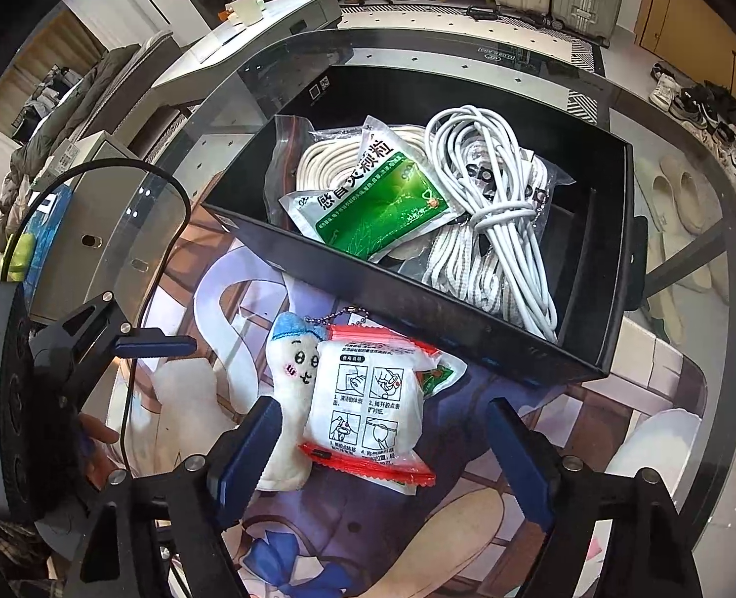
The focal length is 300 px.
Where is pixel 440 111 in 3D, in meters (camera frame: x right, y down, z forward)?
(0.039, -0.108, 0.145)

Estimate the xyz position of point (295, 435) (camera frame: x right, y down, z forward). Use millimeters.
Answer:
(-36, 65, 132)

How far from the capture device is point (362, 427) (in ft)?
0.371

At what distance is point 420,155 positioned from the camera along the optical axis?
138 millimetres

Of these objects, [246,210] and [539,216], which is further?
[246,210]

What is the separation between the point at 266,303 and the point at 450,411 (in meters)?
0.128

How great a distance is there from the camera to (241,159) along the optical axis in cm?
13.2

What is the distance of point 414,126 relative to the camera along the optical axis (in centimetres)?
15.7

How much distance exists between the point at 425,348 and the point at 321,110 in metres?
0.152

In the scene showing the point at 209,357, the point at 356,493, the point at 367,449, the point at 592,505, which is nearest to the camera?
the point at 592,505

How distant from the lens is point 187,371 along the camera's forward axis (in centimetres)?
17.9

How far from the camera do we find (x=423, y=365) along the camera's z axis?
11.8cm

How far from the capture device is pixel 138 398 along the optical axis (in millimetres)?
195

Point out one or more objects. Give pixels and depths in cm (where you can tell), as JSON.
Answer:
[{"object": "red-edged white packet", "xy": [368, 416], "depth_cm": 11.4}, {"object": "plush toy", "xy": [289, 401], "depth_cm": 13.8}, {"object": "black box", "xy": [418, 307]}]

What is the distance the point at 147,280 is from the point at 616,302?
34.3 cm

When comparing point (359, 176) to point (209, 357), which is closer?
point (359, 176)

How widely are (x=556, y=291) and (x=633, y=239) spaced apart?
2.26 inches

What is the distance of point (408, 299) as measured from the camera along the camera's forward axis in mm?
107
